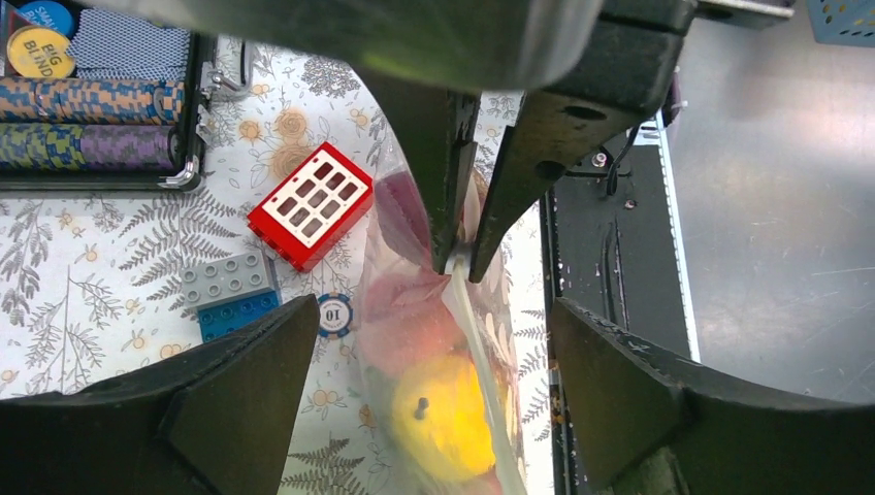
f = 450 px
* **required lateral move for the red block located at (314, 206):** Left.
* **the grey-blue block located at (220, 283) from gripper fingertips:** 0.259 m.
